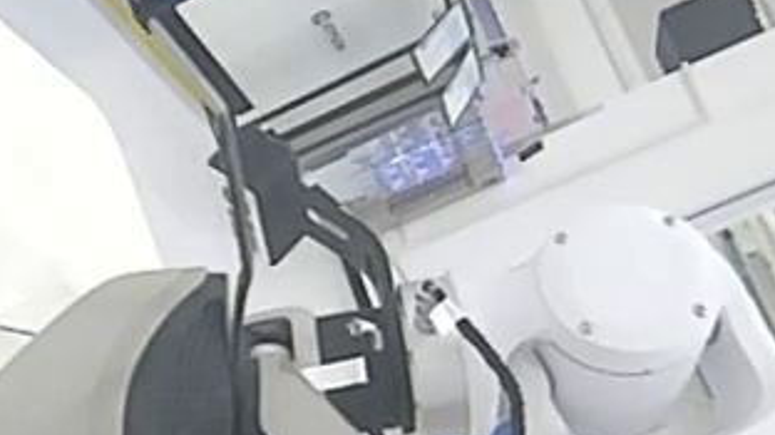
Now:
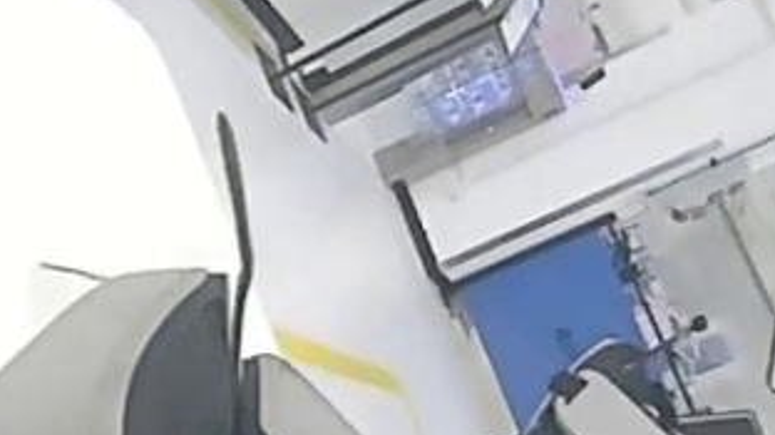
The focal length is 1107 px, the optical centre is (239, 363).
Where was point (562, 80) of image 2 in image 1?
[502, 151]
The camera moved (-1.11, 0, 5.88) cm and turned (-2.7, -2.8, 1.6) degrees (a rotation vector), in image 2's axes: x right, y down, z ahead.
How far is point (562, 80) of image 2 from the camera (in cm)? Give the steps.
Match in image 1: (502, 151)
Lens distortion: small
With the camera's turn undone = (502, 151) rotated by (2.7, 2.8, -1.6) degrees = (556, 85)
Parallax in x = 556 - 562 = -6 px, too small to triangulate
Estimated depth ≈ 412.7 cm
